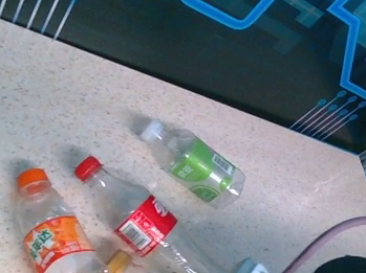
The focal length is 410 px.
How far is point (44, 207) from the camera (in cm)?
40.9
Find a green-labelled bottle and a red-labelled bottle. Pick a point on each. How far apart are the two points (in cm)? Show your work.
Green-labelled bottle: at (203, 166), depth ~ 56.4 cm
Red-labelled bottle: at (146, 224), depth ~ 45.5 cm
Difference in the image plane ~ 8.5 cm
Depth difference = 56.4 - 45.5 = 10.9 cm
Distance = sqrt(difference in the image plane**2 + depth difference**2) = sqrt(8.5**2 + 10.9**2) = 13.8 cm
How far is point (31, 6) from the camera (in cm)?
53.7
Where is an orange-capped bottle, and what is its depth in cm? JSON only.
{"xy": [57, 245], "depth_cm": 38.3}
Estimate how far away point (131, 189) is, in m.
0.479
